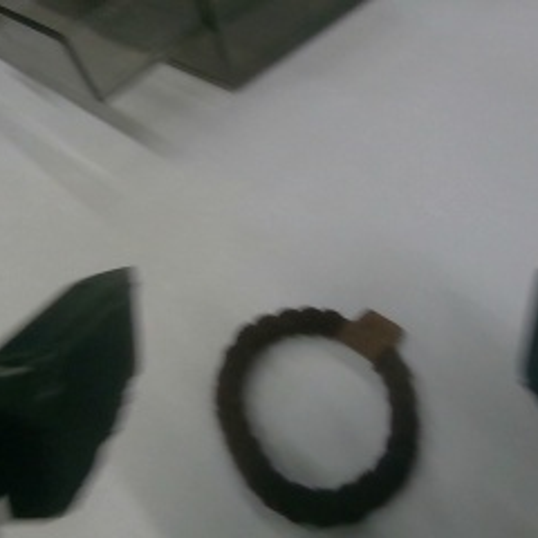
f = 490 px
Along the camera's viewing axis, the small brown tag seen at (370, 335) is 15.0 centimetres out.
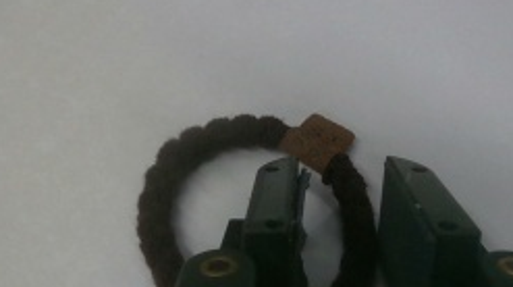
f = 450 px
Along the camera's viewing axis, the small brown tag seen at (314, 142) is 12.3 centimetres out.
